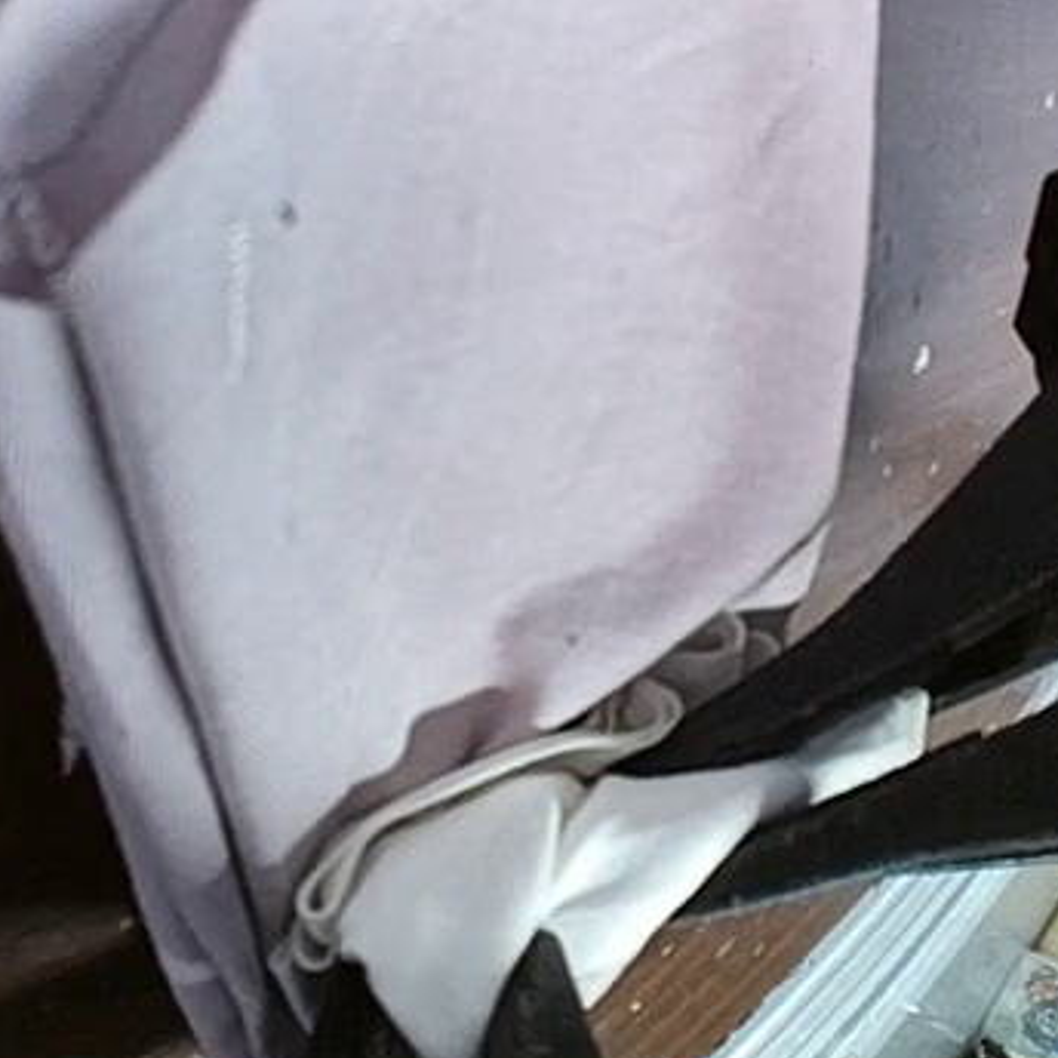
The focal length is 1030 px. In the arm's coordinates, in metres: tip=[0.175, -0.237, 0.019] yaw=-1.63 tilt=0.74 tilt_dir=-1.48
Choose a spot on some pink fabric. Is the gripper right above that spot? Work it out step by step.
Pink fabric: pixel (385, 229)
Where the gripper would land: (368, 902)
Error right in the image ≈ 0.000 m
Error up in the image ≈ 0.070 m
Image right, in the arm's axes = (cos(yaw), sin(yaw)) = (cos(-1.63), sin(-1.63)) = (-0.059, -0.998)
Image up, in the arm's axes = (-sin(yaw), cos(yaw)) = (0.998, -0.059)
Move = error right · image right + error up · image up = 0.000 · (-0.059, -0.998) + 0.070 · (0.998, -0.059) = (0.070, -0.004) m
Target = tip + move = (0.175, -0.237) + (0.070, -0.004) = (0.245, -0.241) m
Length of the move = √(0.070² + (-0.004)²) = 0.070 m
Lined up (within 0.02 m)? 0.070 ≥ 0.02, so no
